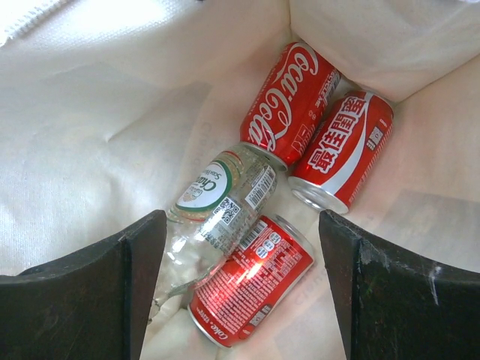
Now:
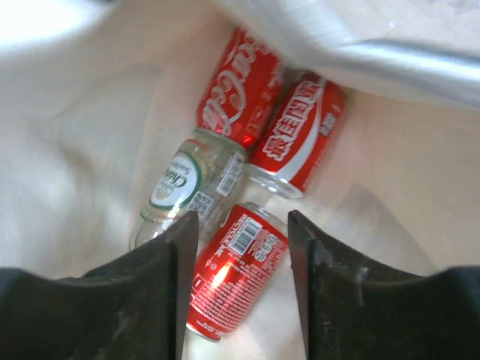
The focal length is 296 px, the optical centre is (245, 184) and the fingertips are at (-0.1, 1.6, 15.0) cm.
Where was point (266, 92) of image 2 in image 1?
[312, 111]
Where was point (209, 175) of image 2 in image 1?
[240, 182]
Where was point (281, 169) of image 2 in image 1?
[326, 181]
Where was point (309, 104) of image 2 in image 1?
[355, 118]
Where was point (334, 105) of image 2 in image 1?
[381, 119]
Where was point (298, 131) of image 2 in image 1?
[344, 144]
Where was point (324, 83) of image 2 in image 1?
[370, 99]
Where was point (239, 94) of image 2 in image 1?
[287, 111]
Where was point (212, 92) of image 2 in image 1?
[260, 108]
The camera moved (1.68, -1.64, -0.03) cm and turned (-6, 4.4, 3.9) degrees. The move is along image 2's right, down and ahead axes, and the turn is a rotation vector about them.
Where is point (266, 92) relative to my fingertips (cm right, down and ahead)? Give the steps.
Match in image 1: (312, 111)
Lens distortion: small
Corrected for the turn = (312, 111) rotated by (6, -4.4, -3.9) degrees = (284, 75)
Parallax in x = 284 - 266 = 18 px
Pixels from centre = 284 - 245 = 39 px
Depth = (focal length * move right - pixels from centre * move ahead) / parallax = (296 * 1.68 - 39 * (-0.03)) / 18 = (497.28 - (-1.17)) / 18 = 498.45 / 18 = 27.7 cm
Right of the camera = (x - centre x) * depth / focal length = (266 - 245) * 27.7 / 296 = 2.0 cm
Down from the camera = (y - centre y) * depth / focal length = (92 - 184) * 27.7 / 296 = -8.6 cm
Offset = (right, down, depth) - fingertips = (2.0, -8.6, 27.7) - (-0.1, 1.6, 15.0) = (2.1, -10.2, 12.7) cm
Would the fingertips close on that exact spot? no
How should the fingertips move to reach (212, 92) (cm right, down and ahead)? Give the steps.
Match in image 1: (260, 108)
Lens distortion: small
Corrected for the turn = (260, 108) rotated by (6, -4.4, -3.9) degrees = (231, 74)
Parallax in x = 231 - 212 = 19 px
Pixels from centre = 231 - 245 = -14 px
Depth = (focal length * move right - pixels from centre * move ahead) / parallax = (296 * 1.68 - (-14) * (-0.03)) / 19 = (497.28 - 0.42) / 19 = 496.86 / 19 = 26.2 cm
Right of the camera = (x - centre x) * depth / focal length = (212 - 245) * 26.2 / 296 = -2.9 cm
Down from the camera = (y - centre y) * depth / focal length = (92 - 184) * 26.2 / 296 = -8.1 cm
Offset = (right, down, depth) - fingertips = (-2.9, -8.1, 26.2) - (-0.1, 1.6, 15.0) = (-2.8, -9.7, 11.2) cm
Would the fingertips close on that exact spot? no
